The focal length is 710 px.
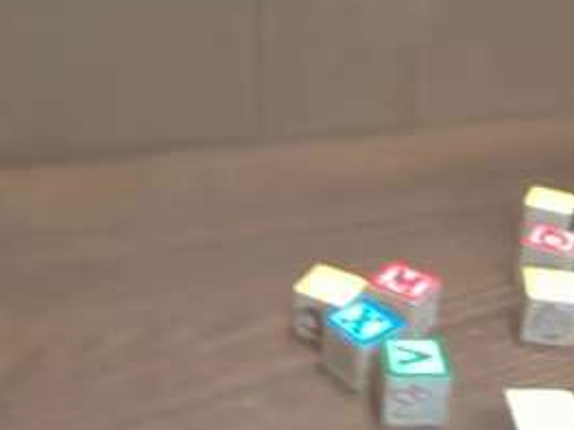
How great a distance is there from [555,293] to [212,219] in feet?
0.788

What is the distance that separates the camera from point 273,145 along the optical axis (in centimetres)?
63.1

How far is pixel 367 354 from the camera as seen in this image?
34.5cm

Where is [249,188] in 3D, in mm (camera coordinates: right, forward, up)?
(-29, 555, 20)

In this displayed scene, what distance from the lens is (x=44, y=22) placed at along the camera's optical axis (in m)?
0.552

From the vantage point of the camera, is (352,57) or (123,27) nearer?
(123,27)

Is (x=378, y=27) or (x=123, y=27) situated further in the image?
(x=378, y=27)

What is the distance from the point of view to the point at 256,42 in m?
0.601

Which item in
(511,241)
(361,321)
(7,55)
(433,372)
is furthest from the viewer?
(7,55)

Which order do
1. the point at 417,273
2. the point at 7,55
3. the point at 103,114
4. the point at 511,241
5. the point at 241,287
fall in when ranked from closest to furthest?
the point at 417,273
the point at 241,287
the point at 511,241
the point at 7,55
the point at 103,114

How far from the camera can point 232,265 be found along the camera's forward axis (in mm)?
458

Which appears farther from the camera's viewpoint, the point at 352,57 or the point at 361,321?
the point at 352,57

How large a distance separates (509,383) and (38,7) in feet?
1.421

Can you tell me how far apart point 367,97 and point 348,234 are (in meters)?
0.199

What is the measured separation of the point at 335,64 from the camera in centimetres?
62.7

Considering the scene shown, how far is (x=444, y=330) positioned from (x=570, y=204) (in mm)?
142

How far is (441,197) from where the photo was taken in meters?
0.546

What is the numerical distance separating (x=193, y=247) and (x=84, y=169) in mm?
163

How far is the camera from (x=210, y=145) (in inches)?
24.78

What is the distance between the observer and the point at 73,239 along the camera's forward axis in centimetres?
48.4

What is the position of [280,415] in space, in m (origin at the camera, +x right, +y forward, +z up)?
(-0.003, 0.340, -0.097)

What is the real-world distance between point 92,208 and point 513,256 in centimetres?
30.0

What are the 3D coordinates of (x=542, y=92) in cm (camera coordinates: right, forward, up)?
(24.7, 69.3, 11.8)
